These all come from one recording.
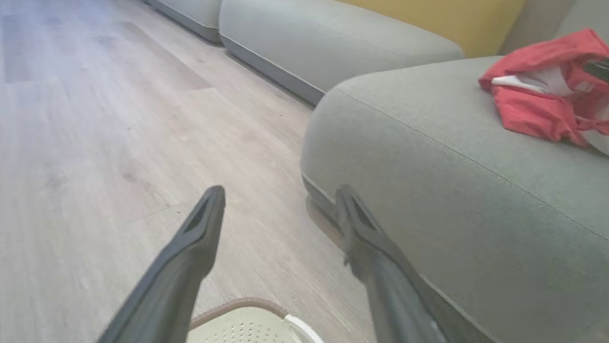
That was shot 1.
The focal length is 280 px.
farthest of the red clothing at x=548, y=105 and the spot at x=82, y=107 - The spot at x=82, y=107.
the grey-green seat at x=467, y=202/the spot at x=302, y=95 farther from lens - The spot at x=302, y=95.
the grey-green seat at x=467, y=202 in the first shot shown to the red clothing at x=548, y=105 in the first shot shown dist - 0.205 m.
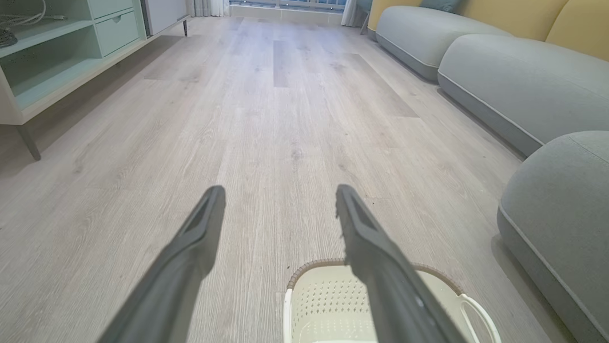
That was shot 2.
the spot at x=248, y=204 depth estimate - 0.817 m.
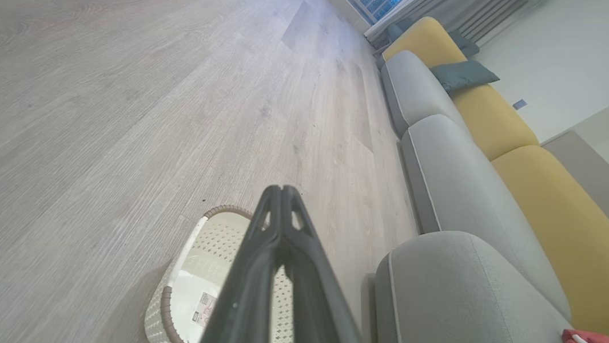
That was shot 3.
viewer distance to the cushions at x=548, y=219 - 1.565 m.
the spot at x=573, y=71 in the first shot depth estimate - 0.429 m.
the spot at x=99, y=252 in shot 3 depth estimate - 0.442 m.
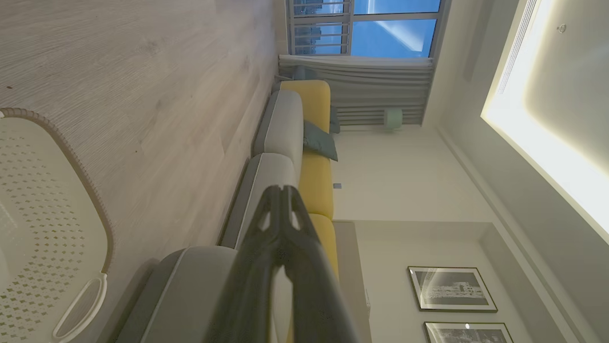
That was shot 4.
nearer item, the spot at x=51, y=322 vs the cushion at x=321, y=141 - The spot at x=51, y=322.
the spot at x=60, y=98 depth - 0.511 m.
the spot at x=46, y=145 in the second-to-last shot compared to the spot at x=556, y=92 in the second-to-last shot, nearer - The spot at x=46, y=145 in the second-to-last shot.
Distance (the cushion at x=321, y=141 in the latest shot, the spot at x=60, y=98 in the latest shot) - 2.771 m.
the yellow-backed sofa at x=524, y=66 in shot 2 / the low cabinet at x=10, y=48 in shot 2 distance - 1.840 m.
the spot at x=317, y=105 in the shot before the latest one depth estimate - 1.398 m.
